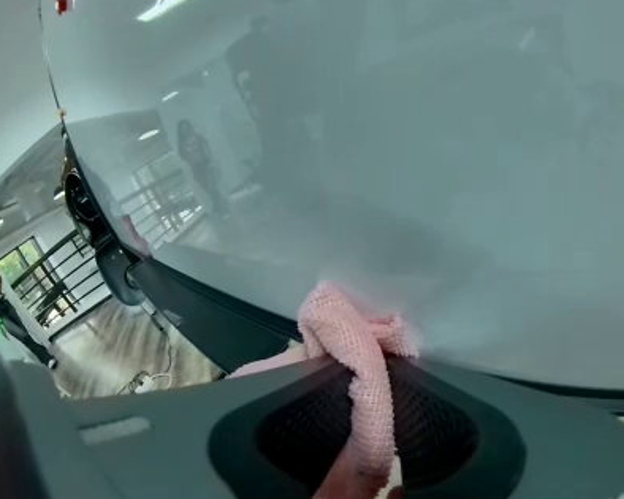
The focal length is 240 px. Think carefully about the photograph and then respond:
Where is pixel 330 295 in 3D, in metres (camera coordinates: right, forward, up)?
(0.008, 0.111, -0.021)

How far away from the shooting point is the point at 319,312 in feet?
0.349

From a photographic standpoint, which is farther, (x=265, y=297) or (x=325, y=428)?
(x=265, y=297)

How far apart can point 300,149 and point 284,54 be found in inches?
1.28

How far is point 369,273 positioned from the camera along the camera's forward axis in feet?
0.352

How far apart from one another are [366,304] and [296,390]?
5.7 cm

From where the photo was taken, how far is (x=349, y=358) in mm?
97

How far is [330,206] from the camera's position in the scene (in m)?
0.091

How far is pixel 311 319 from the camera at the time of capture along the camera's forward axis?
10.7 cm

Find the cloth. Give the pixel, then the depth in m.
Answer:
(355, 360), 0.096 m

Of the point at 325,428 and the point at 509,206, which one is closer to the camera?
the point at 509,206

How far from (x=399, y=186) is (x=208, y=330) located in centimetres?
19.9

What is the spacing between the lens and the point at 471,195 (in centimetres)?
5.4

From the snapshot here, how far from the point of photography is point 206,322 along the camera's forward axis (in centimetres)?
21.5

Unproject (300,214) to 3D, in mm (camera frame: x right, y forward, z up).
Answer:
(-5, 102, 15)

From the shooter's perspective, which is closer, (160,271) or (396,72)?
(396,72)

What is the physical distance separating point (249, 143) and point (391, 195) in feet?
0.210

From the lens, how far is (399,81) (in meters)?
0.050
